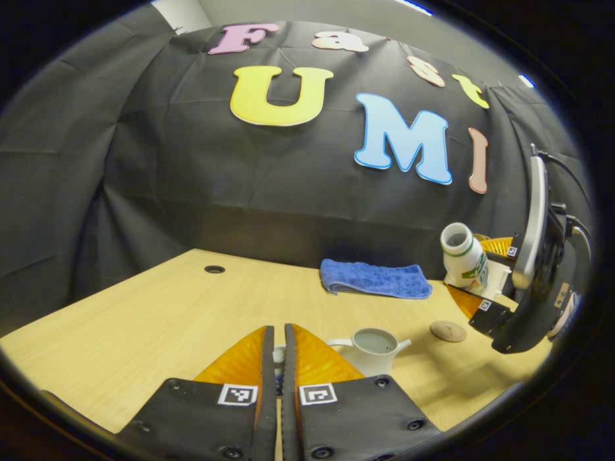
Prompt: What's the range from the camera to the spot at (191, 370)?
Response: 16.1 centimeters

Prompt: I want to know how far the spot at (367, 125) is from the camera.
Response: 61.8 centimeters

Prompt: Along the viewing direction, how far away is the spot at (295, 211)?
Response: 65.4 centimeters

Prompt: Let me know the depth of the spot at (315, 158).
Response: 63.2 centimeters

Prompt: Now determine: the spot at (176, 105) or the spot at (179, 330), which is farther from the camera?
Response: the spot at (176, 105)

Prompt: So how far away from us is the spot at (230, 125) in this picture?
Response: 59.1 centimeters

